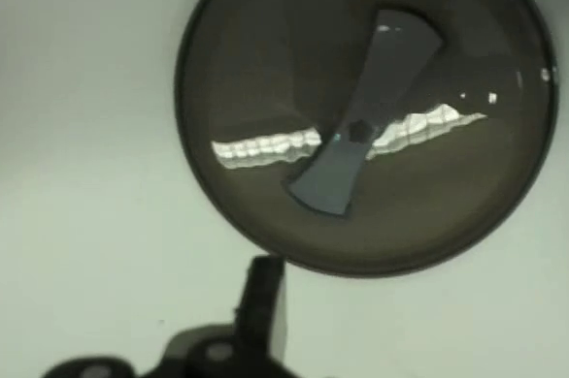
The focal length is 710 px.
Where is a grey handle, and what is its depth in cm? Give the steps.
Pixel: (404, 46)
Opposite edges: (314, 209), (416, 15)
Size in pixels = sqrt((416 - 314)^2 + (209 - 15)^2) = 219 px
Actual size ≈ 6.4 cm
Distance = focal length * actual size / size in pixels = 710 * 6.4 / 219 = 20.7 cm
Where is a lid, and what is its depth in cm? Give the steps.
Pixel: (369, 89)
Opposite edges: (179, 117), (552, 68)
Size in pixels = sqrt((552 - 179)^2 + (117 - 68)^2) = 376 px
Actual size ≈ 11.0 cm
Distance = focal length * actual size / size in pixels = 710 * 11.0 / 376 = 20.8 cm
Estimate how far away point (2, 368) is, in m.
0.267
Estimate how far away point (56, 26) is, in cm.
21.2
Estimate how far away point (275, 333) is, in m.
0.134
